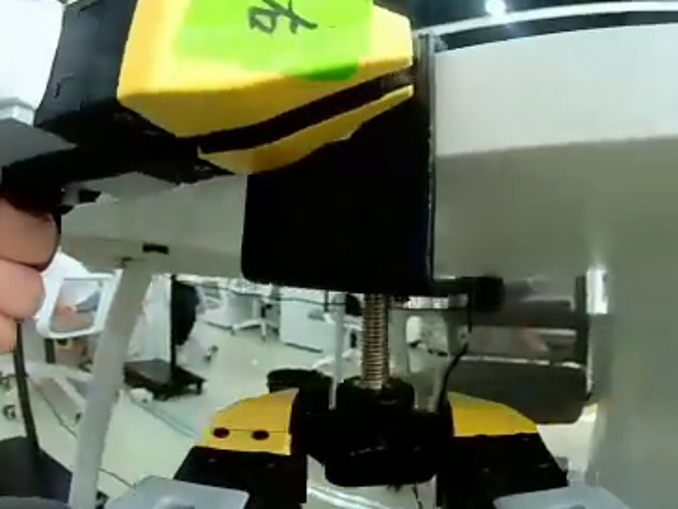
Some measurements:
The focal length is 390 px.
Input: Looking at this photo, what's the depth of the green label seen at 268,19? I need it in metres.
Output: 0.055
Input: Looking at this photo, what's the depth of the counter seen at 656,93? I need it in metres.
Output: 0.049
Input: Looking at this photo, what's the depth of the surface at 511,433? I need it in metres.
Output: 0.077
Input: Looking at this photo, what's the depth of the black screw knob seen at 372,431? I need it in metres.
Output: 0.094
